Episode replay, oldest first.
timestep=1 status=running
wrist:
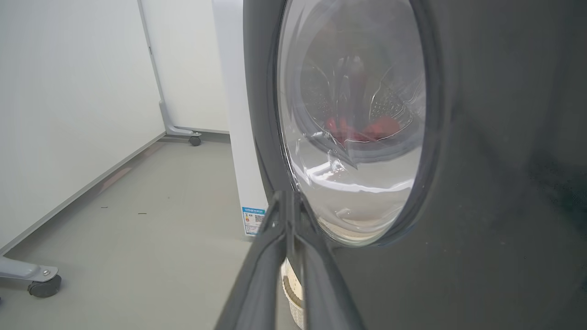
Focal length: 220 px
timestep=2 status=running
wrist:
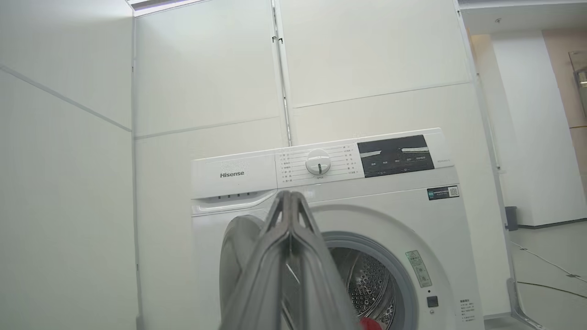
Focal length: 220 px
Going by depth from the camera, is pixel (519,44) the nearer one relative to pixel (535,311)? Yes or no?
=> No.
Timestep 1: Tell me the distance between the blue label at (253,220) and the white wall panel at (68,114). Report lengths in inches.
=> ~27.6 in
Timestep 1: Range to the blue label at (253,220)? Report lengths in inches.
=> I'd estimate 24.0 in.
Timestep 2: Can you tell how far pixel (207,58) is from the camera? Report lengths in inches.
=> Pixel (207,58) sits about 36.9 in away.
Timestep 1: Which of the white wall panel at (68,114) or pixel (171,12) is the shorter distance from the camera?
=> The white wall panel at (68,114) is closer to the camera.
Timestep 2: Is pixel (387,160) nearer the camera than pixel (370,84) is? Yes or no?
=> Yes.
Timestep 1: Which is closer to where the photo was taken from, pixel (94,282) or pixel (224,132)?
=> Pixel (94,282), I think.
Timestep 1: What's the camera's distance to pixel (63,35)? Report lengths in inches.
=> It's about 24.5 in away.
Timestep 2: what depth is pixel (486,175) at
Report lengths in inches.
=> The camera is 37.6 in from pixel (486,175).
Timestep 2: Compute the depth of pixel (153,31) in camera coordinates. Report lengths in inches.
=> Approximately 38.1 in.
